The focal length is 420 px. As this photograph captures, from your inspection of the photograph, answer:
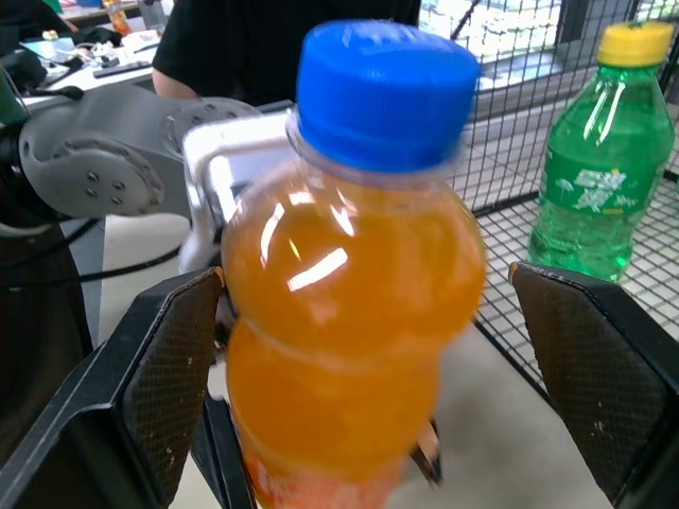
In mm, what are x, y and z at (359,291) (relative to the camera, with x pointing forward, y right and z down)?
(73, 4, 7)

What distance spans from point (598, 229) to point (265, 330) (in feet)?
0.758

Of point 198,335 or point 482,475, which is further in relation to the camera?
point 482,475

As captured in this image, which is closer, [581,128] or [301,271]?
[301,271]

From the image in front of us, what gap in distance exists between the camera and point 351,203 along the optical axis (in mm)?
74

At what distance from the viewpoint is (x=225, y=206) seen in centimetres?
12.8

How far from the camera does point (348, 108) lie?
60 mm

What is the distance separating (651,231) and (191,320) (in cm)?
36.7

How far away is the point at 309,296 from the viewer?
0.076m

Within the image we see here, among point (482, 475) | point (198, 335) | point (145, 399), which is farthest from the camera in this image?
point (482, 475)

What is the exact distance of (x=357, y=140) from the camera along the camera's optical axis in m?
0.062

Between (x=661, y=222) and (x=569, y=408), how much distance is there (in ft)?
1.104

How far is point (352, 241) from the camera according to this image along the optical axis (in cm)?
7.3

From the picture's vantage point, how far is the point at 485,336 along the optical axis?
0.843 feet

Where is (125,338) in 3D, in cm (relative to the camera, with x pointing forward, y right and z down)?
(6.4, -3.2, 1.3)

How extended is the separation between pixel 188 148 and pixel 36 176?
0.407 ft

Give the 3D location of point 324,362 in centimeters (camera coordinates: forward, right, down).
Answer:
(8.1, -0.2, 2.1)

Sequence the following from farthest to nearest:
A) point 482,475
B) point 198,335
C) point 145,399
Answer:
point 482,475 > point 198,335 > point 145,399

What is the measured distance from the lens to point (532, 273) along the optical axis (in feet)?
0.299

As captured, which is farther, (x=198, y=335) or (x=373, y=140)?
(x=198, y=335)

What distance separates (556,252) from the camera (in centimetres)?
26.8

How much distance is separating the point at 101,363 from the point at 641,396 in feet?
0.258
